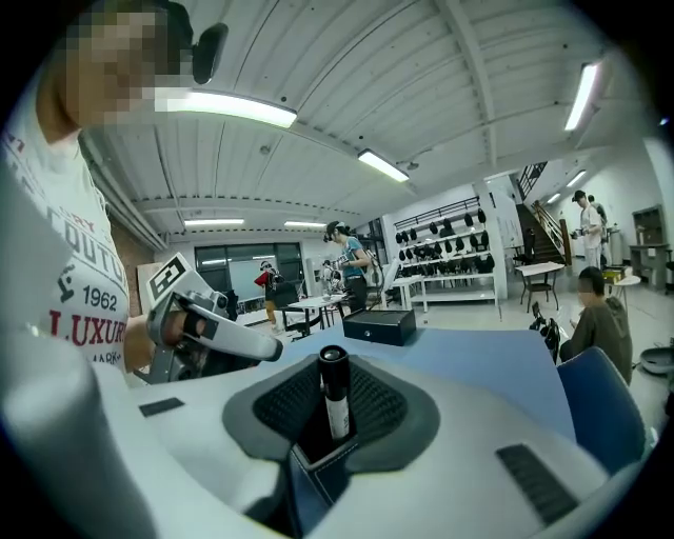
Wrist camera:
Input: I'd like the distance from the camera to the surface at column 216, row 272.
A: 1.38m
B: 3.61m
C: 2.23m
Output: B
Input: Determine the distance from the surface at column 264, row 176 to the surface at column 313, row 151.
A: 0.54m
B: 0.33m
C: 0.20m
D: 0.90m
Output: D
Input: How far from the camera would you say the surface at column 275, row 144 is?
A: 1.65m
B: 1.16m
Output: A
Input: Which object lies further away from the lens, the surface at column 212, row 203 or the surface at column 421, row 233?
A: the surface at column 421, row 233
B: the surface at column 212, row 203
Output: A
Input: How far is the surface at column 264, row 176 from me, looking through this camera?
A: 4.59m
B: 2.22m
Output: B
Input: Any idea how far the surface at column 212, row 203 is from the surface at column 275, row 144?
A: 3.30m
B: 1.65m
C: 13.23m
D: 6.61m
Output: B
